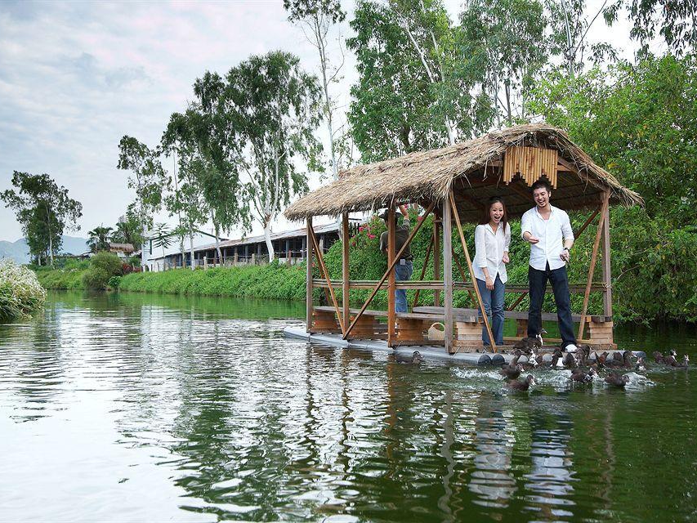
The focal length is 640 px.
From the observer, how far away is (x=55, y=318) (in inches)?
828

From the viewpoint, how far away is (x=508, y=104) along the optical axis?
30939 mm

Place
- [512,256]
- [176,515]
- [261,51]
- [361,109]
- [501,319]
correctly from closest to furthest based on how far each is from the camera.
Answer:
[176,515], [501,319], [512,256], [361,109], [261,51]

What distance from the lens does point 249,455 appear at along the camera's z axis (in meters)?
4.99

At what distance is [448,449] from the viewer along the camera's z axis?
5.08 m

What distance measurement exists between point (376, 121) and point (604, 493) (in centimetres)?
2945

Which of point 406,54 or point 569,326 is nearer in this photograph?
point 569,326

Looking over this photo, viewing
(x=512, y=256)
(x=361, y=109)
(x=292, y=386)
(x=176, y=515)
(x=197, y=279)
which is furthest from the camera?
(x=197, y=279)

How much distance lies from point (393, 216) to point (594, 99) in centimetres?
867

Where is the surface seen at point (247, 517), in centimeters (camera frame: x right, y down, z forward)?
(-59, 149, 374)

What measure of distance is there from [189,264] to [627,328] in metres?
62.1

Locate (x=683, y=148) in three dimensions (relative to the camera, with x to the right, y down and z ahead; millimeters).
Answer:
(7335, -2479, 14242)

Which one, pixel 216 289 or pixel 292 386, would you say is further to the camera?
pixel 216 289

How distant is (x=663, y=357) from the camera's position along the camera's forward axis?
9.38m

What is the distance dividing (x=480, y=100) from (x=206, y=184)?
62.0 ft

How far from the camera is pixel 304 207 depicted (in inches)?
519

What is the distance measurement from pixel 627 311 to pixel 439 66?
68.7 ft

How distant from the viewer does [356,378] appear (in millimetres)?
8551

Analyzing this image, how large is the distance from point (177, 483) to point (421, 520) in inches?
67.7

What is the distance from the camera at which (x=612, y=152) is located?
15.6m

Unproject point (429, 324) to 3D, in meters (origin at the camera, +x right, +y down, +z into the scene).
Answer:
(1.76, 1.36, 14.06)

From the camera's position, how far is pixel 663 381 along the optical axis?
8087 mm

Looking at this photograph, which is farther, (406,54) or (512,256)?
(406,54)
